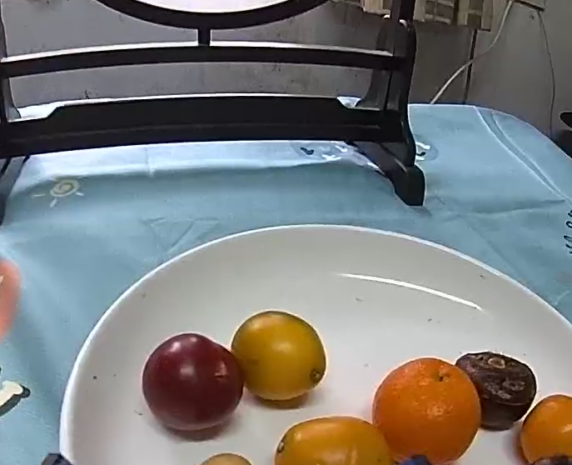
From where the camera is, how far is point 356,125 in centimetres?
45.9

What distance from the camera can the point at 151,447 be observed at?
186 millimetres

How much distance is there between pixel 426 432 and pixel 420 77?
1029 mm

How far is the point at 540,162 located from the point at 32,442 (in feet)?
1.82

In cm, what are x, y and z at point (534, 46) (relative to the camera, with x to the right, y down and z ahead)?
(62.5, -49.0, 112.8)

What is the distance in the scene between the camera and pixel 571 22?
1.12 meters

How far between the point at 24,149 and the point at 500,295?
367 millimetres

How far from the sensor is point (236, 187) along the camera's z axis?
0.39 meters

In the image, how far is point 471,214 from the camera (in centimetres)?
41.0

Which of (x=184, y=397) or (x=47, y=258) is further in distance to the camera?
(x=47, y=258)

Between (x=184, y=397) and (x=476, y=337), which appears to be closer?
(x=184, y=397)

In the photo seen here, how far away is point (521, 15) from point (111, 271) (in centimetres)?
119.3

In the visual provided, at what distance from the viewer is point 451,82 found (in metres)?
1.08

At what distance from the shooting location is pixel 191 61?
0.39 metres

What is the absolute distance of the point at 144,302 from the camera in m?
0.23

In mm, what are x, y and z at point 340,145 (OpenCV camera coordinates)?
(57, -91, 528)

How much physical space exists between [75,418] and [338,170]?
1.074ft

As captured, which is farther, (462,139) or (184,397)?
(462,139)

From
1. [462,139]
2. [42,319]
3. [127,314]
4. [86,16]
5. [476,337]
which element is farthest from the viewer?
[86,16]

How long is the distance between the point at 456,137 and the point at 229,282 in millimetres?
405

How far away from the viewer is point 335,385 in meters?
0.23

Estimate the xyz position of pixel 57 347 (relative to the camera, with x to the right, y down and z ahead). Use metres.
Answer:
(-0.113, 0.054, 0.230)

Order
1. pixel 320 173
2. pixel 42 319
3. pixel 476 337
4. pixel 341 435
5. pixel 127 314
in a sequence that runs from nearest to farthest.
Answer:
pixel 341 435 → pixel 127 314 → pixel 42 319 → pixel 476 337 → pixel 320 173
